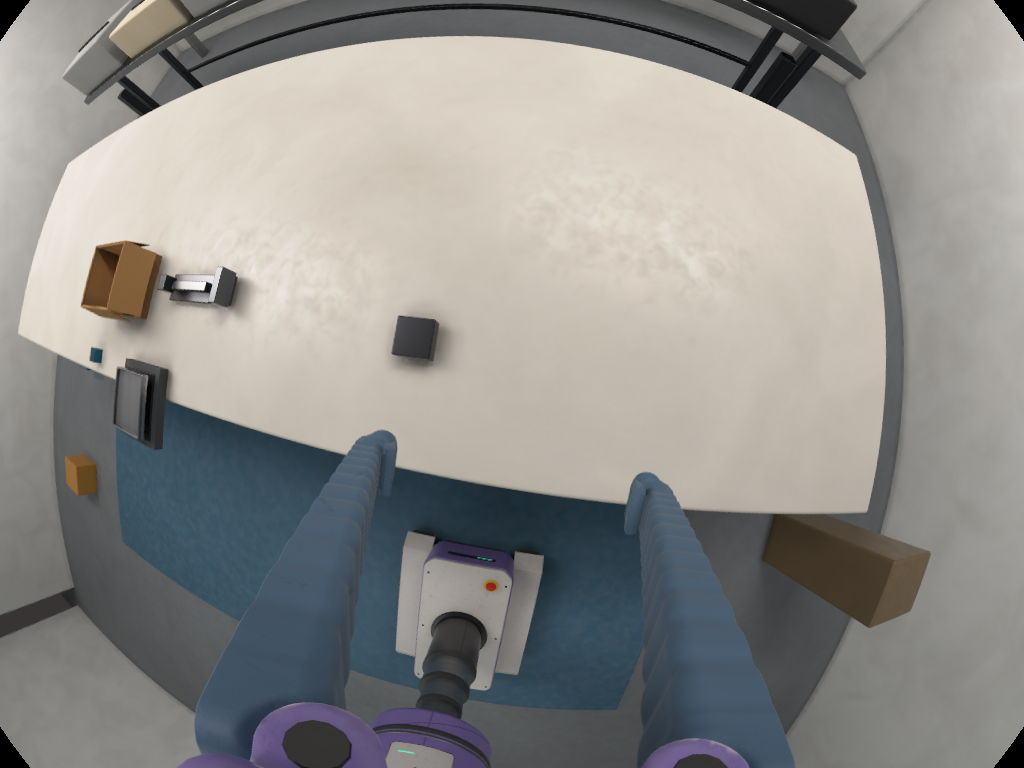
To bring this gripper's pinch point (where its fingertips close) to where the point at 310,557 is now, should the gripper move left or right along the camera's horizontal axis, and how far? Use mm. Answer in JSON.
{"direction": "left", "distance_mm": 56}

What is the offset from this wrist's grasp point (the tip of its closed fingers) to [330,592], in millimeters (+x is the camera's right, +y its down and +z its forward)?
(-44, -30, -221)

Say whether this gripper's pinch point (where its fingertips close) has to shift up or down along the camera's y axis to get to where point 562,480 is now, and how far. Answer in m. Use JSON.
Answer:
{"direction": "down", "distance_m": 0.067}

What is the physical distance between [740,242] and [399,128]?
68.2cm

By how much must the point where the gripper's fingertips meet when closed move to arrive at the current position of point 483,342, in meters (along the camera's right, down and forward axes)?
(-0.043, -0.142, 0.266)

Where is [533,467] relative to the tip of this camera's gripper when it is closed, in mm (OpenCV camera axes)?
(32, 46, 257)

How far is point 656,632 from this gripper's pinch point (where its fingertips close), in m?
0.206

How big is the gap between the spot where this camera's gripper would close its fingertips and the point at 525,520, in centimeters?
112.0

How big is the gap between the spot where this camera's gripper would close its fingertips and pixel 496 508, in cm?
110.6

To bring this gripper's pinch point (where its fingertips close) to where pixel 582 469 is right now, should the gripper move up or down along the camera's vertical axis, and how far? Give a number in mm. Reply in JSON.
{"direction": "down", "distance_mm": 51}

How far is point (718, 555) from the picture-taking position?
1309mm

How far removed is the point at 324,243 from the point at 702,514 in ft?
5.102

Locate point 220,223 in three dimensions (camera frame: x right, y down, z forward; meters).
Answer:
(-0.636, -0.350, 0.581)

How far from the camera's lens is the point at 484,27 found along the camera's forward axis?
1.450 m

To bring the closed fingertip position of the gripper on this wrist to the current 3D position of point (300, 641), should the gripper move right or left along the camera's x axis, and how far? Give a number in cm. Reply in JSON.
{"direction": "left", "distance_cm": 4.1}

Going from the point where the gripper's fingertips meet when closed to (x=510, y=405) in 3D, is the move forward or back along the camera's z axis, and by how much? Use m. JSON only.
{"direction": "forward", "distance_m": 0.261}

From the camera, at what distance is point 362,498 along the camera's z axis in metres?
0.146

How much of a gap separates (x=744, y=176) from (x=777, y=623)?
2.010 meters

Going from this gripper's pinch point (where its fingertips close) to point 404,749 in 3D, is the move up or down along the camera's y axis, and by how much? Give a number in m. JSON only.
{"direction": "down", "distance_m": 0.608}

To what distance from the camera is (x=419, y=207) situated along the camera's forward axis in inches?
22.48
